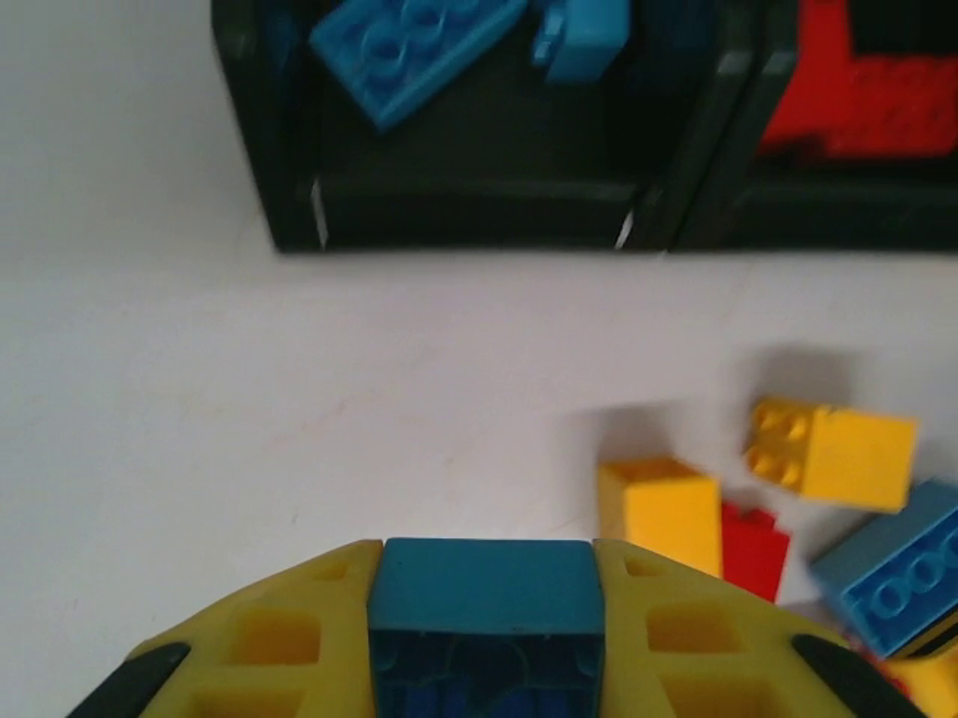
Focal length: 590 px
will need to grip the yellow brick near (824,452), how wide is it 3.1cm
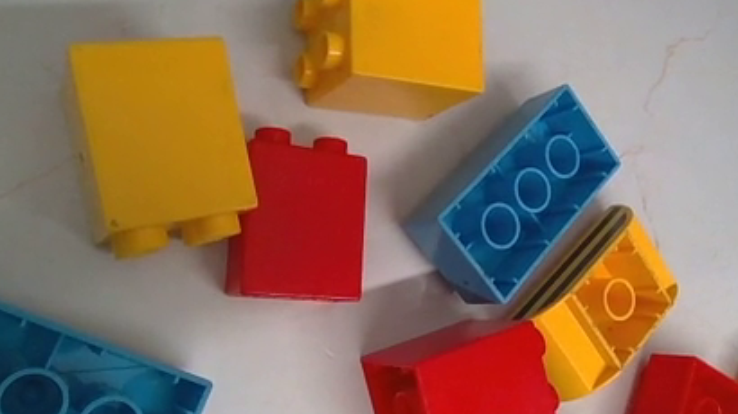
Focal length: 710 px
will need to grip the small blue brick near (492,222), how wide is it 3.5cm
